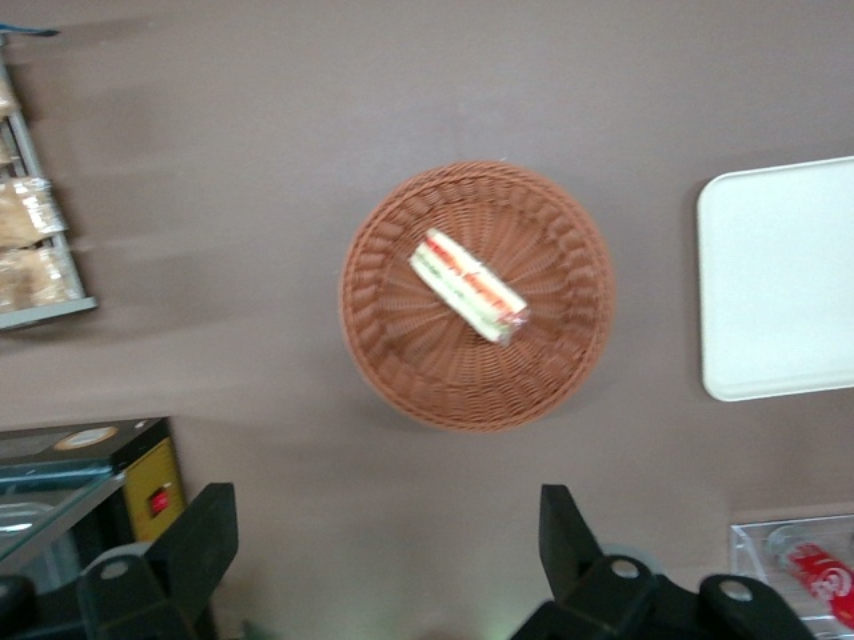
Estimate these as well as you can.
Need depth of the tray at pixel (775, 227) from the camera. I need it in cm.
The depth is 57.7 centimeters.
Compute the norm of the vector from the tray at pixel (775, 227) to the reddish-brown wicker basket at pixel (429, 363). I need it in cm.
About 42.0 centimeters apart.
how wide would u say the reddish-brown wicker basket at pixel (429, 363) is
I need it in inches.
roughly 11.3 inches
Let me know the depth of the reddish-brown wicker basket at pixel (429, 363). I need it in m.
Roughly 0.611 meters from the viewpoint.
